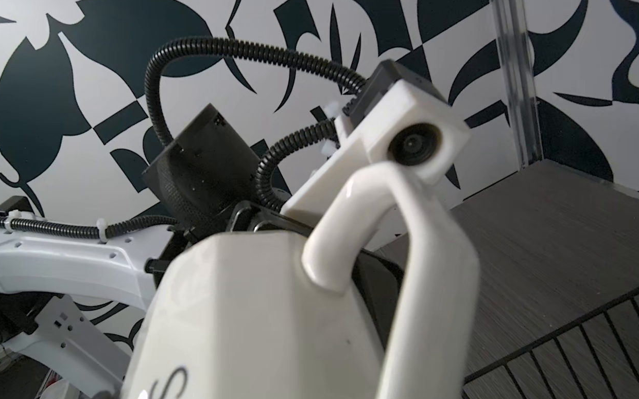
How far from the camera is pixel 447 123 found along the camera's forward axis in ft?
0.480

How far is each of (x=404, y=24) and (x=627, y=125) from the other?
0.364 m

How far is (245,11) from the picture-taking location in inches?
22.49

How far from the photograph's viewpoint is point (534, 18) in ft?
2.197

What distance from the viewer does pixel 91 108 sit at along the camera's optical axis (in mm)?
547

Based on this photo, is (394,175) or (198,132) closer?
(394,175)

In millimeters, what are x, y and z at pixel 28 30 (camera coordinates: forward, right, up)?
(482, -460, 252)

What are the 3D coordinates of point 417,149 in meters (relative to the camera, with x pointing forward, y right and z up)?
(0.152, 0.038, 0.019)

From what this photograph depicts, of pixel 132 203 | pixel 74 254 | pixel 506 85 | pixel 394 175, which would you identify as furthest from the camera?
pixel 506 85

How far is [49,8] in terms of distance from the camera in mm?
483

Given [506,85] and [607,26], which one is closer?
[607,26]

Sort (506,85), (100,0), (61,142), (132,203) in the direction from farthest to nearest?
1. (506,85)
2. (132,203)
3. (61,142)
4. (100,0)

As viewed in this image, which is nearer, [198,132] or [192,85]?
[198,132]

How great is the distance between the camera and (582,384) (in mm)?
436

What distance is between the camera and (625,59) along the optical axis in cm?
57.2

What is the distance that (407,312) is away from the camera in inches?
2.57

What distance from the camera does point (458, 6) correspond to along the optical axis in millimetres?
675

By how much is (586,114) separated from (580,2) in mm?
171

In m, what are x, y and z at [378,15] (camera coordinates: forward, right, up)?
(0.640, 0.094, 0.300)

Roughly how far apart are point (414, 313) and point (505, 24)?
0.759 m

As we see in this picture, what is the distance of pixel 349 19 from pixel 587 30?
347mm

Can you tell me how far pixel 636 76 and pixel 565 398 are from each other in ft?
1.393

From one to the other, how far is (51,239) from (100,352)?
0.166m
